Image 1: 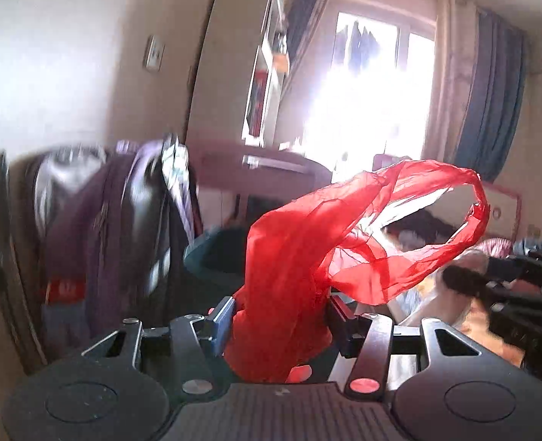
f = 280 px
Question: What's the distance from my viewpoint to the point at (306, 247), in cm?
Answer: The point at (306, 247) sits 11.4 cm from the camera.

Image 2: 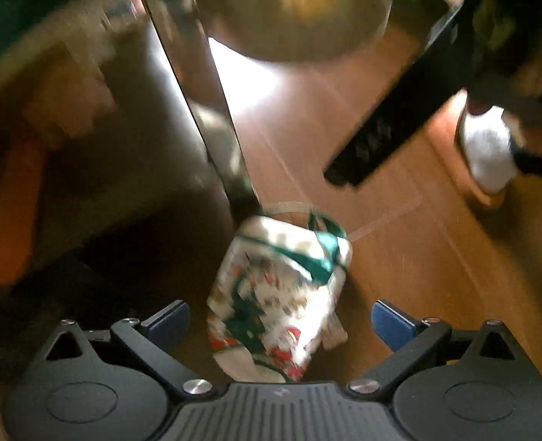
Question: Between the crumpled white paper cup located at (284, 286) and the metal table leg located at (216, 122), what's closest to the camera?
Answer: When the crumpled white paper cup located at (284, 286) and the metal table leg located at (216, 122) are compared by distance to the camera, the closer is the metal table leg.

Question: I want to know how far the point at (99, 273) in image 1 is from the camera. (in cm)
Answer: The point at (99, 273) in image 1 has a depth from the camera of 31.2 cm.

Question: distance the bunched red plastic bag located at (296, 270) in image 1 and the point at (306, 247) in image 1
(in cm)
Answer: The bunched red plastic bag located at (296, 270) in image 1 and the point at (306, 247) in image 1 are 1.0 cm apart.

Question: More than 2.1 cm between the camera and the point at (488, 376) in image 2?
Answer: Yes.

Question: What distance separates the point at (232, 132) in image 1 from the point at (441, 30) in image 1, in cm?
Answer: In the real scene, the point at (232, 132) in image 1 and the point at (441, 30) in image 1 are separated by 210.9 cm, point to point.

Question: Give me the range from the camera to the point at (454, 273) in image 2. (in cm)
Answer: In camera coordinates, the point at (454, 273) in image 2 has a depth of 30.6 cm.

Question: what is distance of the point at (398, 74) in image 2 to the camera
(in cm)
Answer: The picture puts the point at (398, 74) in image 2 at a depth of 46.0 cm.

